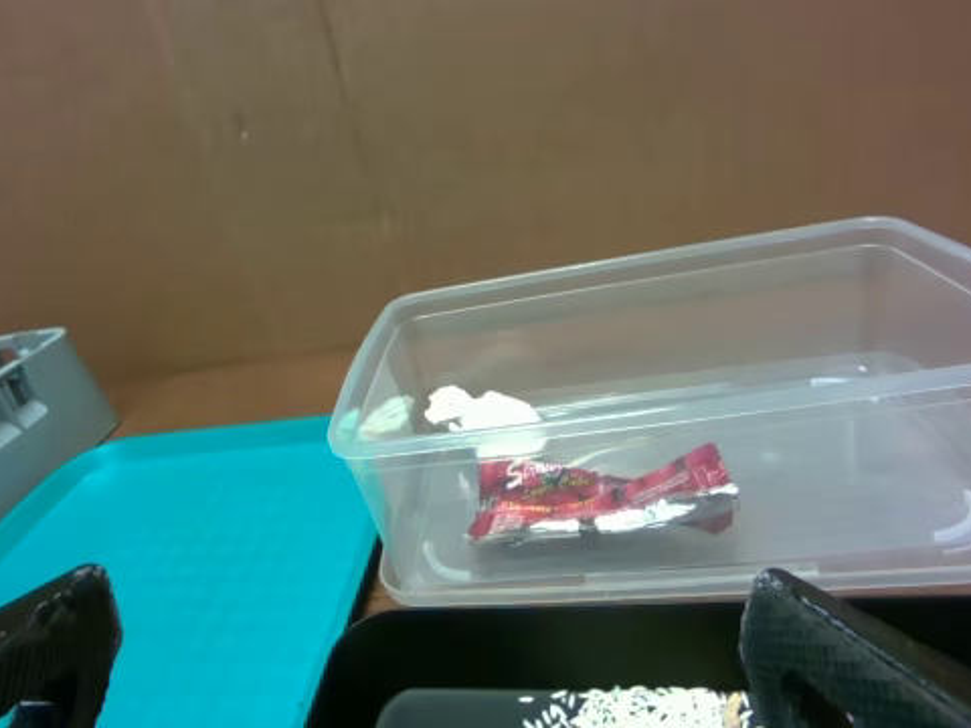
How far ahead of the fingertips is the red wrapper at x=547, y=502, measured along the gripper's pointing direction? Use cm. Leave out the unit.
19.0

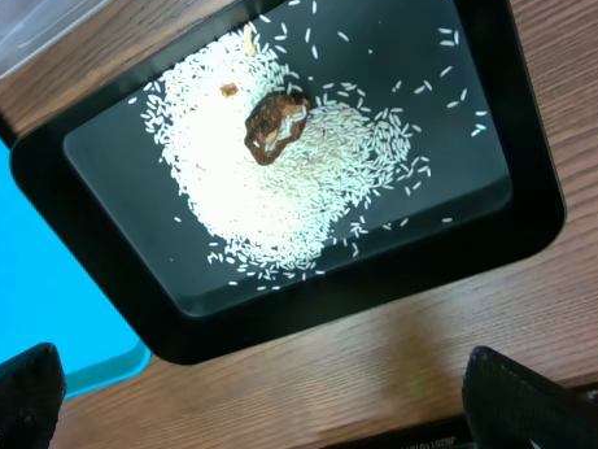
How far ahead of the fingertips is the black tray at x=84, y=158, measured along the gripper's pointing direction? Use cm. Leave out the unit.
19.6

